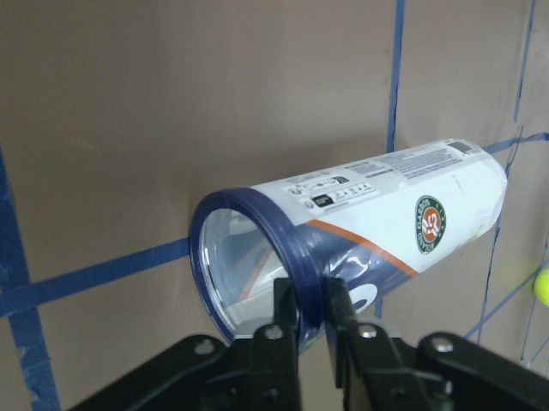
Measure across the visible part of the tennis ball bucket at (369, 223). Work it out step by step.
Actual span ≈ 6.4 cm
Opposite edges: (336, 167), (367, 305)
Apparent span = √((367 − 336)² + (305 − 167)²) = 141 px
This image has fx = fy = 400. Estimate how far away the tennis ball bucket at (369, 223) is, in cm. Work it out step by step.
Depth = focal length × actual span / apparent span = 400 × 6.4 / 141 = 18.2 cm
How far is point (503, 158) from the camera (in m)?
0.450
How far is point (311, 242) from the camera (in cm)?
15.0
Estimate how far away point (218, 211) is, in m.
0.177
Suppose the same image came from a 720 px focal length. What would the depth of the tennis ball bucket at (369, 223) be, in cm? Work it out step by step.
Depth = focal length × actual span / apparent span = 720 × 6.4 / 141 = 32.7 cm
